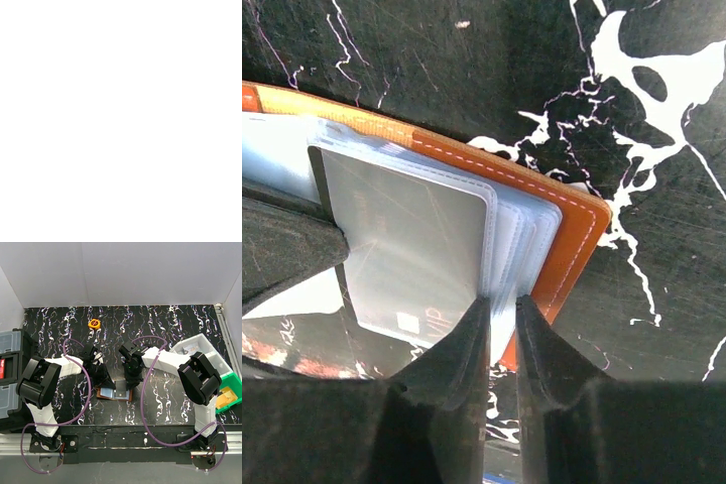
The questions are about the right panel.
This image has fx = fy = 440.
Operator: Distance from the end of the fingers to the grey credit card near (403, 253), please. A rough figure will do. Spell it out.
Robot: Four centimetres.
